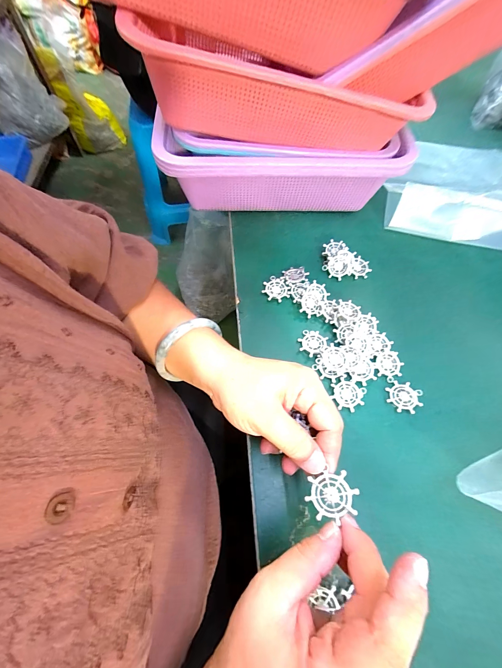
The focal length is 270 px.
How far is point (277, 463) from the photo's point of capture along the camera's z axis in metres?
0.245

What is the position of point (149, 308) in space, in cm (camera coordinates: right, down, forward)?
(-9.4, -2.4, 24.9)

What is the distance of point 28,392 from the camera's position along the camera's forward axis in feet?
0.420

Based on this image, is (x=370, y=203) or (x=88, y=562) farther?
(x=370, y=203)

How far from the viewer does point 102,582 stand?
13.4 cm

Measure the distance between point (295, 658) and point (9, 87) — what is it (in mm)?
1741

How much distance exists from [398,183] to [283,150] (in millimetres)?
256

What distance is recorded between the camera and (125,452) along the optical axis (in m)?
0.163

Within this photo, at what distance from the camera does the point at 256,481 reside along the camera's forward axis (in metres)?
0.238

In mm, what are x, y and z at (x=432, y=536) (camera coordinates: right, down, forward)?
(151, 169, 224)

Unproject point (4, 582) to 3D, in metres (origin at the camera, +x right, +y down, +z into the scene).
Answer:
(-0.099, 0.101, 0.109)

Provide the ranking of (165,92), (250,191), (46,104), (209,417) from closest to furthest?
(165,92) < (250,191) < (209,417) < (46,104)

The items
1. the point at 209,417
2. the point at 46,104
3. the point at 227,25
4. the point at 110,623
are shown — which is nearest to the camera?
the point at 110,623

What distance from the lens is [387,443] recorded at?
25.8 cm

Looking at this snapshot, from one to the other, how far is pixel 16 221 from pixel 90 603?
0.197 m

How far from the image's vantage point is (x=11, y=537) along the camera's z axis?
116mm

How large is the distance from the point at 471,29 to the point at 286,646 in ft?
1.499

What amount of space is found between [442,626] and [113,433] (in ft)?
0.904

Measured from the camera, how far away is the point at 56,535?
126mm

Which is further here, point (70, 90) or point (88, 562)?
point (70, 90)

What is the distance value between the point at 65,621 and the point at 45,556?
0.029m

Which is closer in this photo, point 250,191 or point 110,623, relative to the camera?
point 110,623

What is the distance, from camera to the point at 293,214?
386mm
